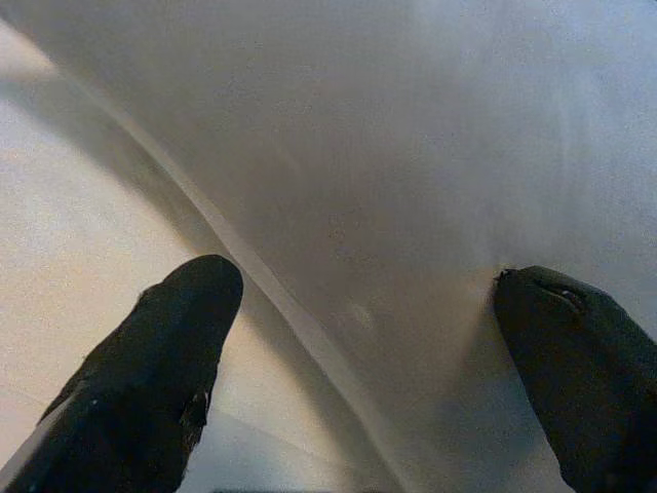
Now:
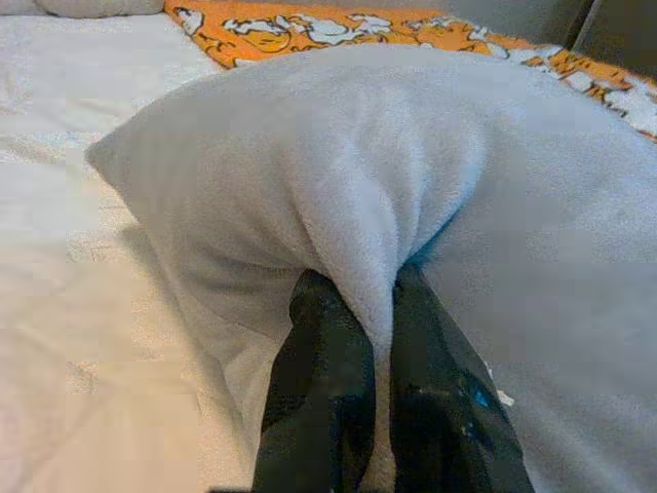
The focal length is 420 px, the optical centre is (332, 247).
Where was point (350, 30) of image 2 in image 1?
out of view
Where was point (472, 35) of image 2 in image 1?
out of view
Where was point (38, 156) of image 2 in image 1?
out of view
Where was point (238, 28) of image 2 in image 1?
out of view
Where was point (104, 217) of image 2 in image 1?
out of view
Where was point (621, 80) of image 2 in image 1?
out of view
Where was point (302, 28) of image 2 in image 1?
out of view
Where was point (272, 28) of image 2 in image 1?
out of view
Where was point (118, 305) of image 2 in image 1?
out of view
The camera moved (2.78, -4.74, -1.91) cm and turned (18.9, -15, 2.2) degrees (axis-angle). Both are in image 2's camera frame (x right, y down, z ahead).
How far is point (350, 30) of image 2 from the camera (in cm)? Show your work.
In image 1: out of view, so can't triangulate
Estimated depth ≈ 92.4 cm
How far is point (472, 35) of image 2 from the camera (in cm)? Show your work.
In image 1: out of view, so can't triangulate
Estimated depth ≈ 96.6 cm
